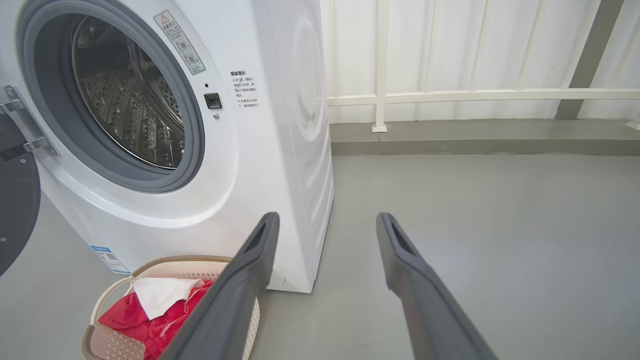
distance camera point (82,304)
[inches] Close to 25.9 inches.
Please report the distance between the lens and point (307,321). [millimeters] Maybe 555 millimeters.
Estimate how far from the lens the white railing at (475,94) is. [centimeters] I'd say 110.5 centimeters.
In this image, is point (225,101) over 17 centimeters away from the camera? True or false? true
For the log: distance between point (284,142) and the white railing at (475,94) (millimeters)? Around 1135 millimeters, point to point.
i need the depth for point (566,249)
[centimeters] The depth is 62.5 centimeters.
